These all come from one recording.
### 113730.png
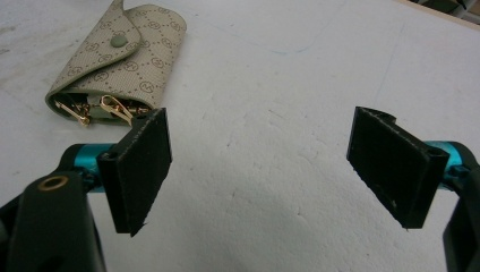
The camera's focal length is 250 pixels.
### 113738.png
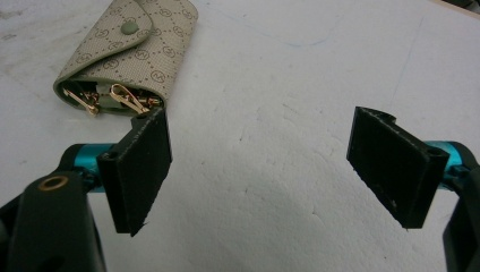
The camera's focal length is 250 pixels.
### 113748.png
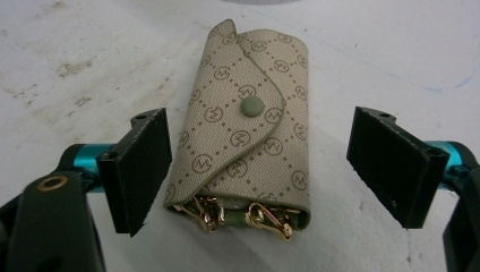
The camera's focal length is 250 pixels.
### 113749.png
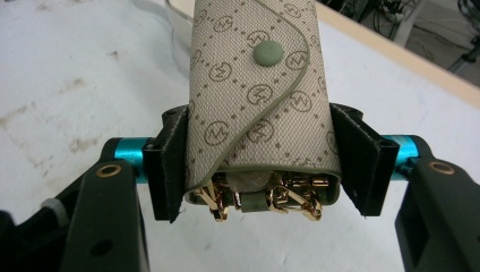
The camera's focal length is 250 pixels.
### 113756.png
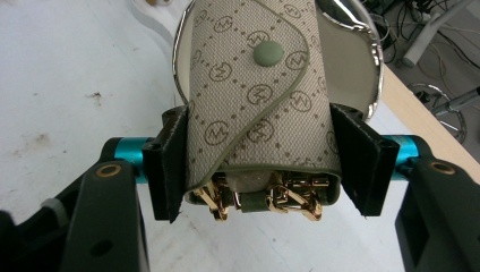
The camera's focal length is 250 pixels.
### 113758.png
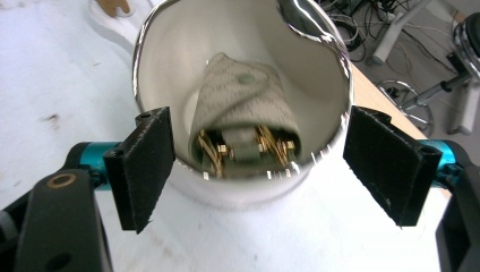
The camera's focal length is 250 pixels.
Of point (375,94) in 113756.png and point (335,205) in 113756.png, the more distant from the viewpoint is point (335,205) in 113756.png.
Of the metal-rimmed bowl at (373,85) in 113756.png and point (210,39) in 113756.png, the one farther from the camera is the metal-rimmed bowl at (373,85) in 113756.png.
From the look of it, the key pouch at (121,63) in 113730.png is 15.5 cm from the camera.
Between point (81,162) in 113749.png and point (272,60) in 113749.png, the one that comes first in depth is point (272,60) in 113749.png.
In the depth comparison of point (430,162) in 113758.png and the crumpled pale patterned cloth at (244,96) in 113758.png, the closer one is point (430,162) in 113758.png.
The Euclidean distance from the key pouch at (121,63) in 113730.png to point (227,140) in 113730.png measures 8.3 cm.
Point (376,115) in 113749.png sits 26.0 cm from the camera.
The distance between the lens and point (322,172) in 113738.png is 14.5 cm.
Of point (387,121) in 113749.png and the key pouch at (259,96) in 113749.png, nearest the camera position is the key pouch at (259,96) in 113749.png.
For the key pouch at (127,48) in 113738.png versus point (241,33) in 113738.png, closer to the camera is the key pouch at (127,48) in 113738.png.
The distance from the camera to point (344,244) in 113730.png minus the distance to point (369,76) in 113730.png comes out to -8.7 cm.
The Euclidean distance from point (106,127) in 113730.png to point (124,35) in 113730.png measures 6.2 cm.
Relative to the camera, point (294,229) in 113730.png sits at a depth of 13.1 cm.
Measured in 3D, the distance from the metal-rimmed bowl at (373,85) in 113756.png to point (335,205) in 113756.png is 12.6 cm.
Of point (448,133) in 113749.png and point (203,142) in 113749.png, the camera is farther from point (448,133) in 113749.png.
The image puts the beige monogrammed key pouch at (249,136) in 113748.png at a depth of 10.2 cm.
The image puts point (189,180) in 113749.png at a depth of 9.0 cm.
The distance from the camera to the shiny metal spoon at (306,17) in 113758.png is 13.6 cm.
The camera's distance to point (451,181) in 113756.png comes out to 6.6 cm.
